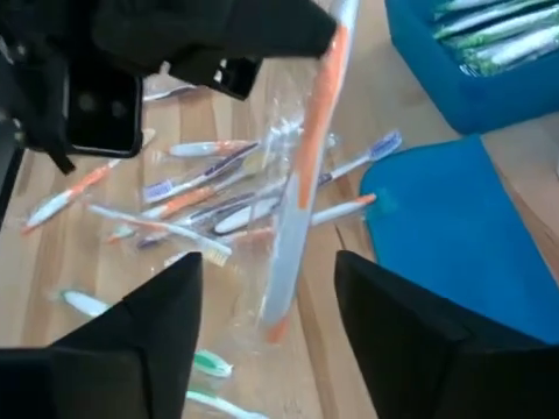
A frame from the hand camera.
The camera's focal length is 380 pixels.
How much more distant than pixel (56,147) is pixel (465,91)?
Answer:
13.5 centimeters
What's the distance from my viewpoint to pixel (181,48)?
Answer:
14.7 centimeters
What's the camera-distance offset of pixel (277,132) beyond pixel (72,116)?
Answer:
21.9 centimeters
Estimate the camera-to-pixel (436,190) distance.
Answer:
30.5 centimeters
